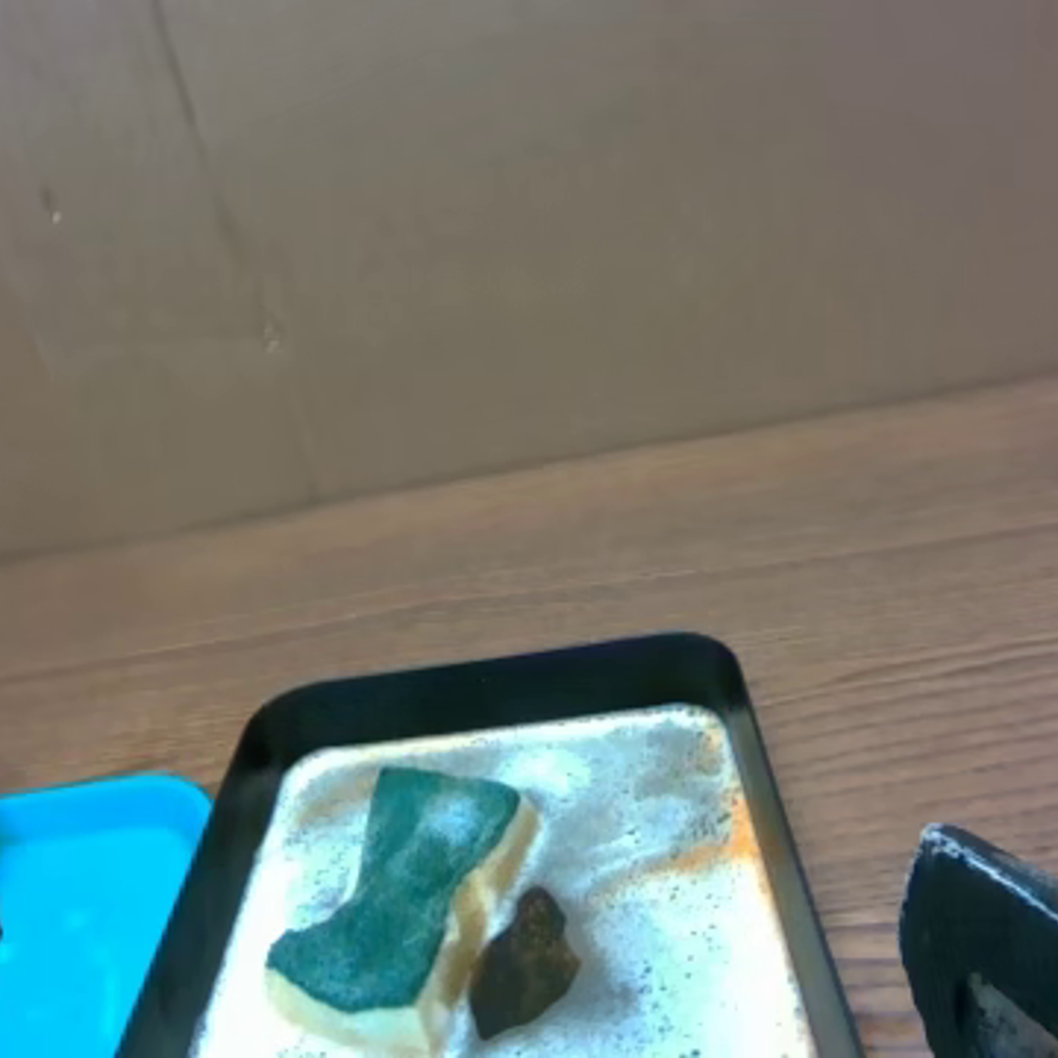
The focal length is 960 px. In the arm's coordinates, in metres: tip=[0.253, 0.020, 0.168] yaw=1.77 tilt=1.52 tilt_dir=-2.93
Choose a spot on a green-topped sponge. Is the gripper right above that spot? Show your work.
Green-topped sponge: at (368, 971)
Spot straight below the gripper: below the picture
Error right in the picture ≈ -0.055 m
Error up in the picture ≈ 0.111 m
Picture right, in the arm's axes = (cos(yaw), sin(yaw)) = (cos(1.77), sin(1.77)) = (-0.198, 0.980)
Picture up, in the arm's axes = (-sin(yaw), cos(yaw)) = (-0.980, -0.198)
Move = error right * picture right + error up * picture up = -0.055 * (-0.198, 0.980) + 0.111 * (-0.980, -0.198) = (-0.098, -0.076) m
New position = tip + move = (0.253, 0.020) + (-0.098, -0.076) = (0.155, -0.056) m
Length of the move = sqrt((-0.098)^2 + (-0.076)^2) = 0.124 m
Lined up (within 0.02 m)? 0.124 >= 0.02, so no
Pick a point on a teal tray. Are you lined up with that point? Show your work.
Teal tray: at (86, 841)
Spot straight below the gripper: below the picture
Error right in the picture ≈ -0.191 m
Error up in the picture ≈ 0.216 m
Picture right, in the arm's axes = (cos(yaw), sin(yaw)) = (cos(1.77), sin(1.77)) = (-0.198, 0.980)
Picture up, in the arm's axes = (-sin(yaw), cos(yaw)) = (-0.980, -0.198)
Move = error right * picture right + error up * picture up = -0.191 * (-0.198, 0.980) + 0.216 * (-0.980, -0.198) = (-0.174, -0.230) m
New position = tip + move = (0.253, 0.020) + (-0.174, -0.230) = (0.079, -0.210) m
Length of the move = sqrt((-0.174)^2 + (-0.230)^2) = 0.288 m
Lined up (within 0.02 m)? 0.288 >= 0.02, so no
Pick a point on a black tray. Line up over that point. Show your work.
Black tray: at (609, 677)
Spot straight below the gripper: below the picture
Error right in the picture ≈ 0.029 m
Error up in the picture ≈ 0.232 m
Picture right, in the arm's axes = (cos(yaw), sin(yaw)) = (cos(1.77), sin(1.77)) = (-0.198, 0.980)
Picture up, in the arm's axes = (-sin(yaw), cos(yaw)) = (-0.980, -0.198)
Move = error right * picture right + error up * picture up = 0.029 * (-0.198, 0.980) + 0.232 * (-0.980, -0.198) = (-0.233, -0.018) m
New position = tip + move = (0.253, 0.020) + (-0.233, -0.018) = (0.020, 0.002) m
Length of the move = sqrt((-0.233)^2 + (-0.018)^2) = 0.234 m
Lined up before the move (within 0.02 m)? 0.234 >= 0.02, so no
